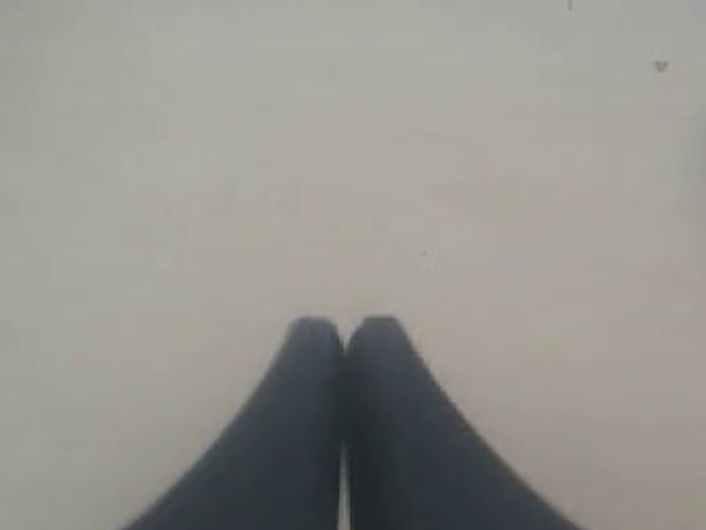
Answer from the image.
Query: camera to the surface at <206, 156> distance pls
(a) 22.8 centimeters
(b) 47.2 centimeters
Result: (b) 47.2 centimeters
Query: what's the real distance the surface at <403, 288> to the surface at <606, 120>
(a) 31.1 centimeters
(b) 105.2 centimeters
(c) 57.2 centimeters
(d) 16.9 centimeters
Result: (d) 16.9 centimeters
Query: Find the depth of the surface at <403, 288>.
(a) 5.3 centimeters
(b) 40.8 centimeters
(c) 20.7 centimeters
(d) 10.4 centimeters
Result: (b) 40.8 centimeters
Query: What's the camera depth reading for the surface at <606, 120>?
(a) 51.1 centimeters
(b) 33.8 centimeters
Result: (a) 51.1 centimeters
Query: What's the straight distance from the surface at <206, 156> over to the surface at <541, 409>?
(a) 10.7 centimeters
(b) 19.8 centimeters
(c) 5.7 centimeters
Result: (b) 19.8 centimeters
Query: Does the camera see the surface at <38, 170> from a shorter distance than the surface at <541, 409>?
(a) No
(b) Yes
Result: (a) No
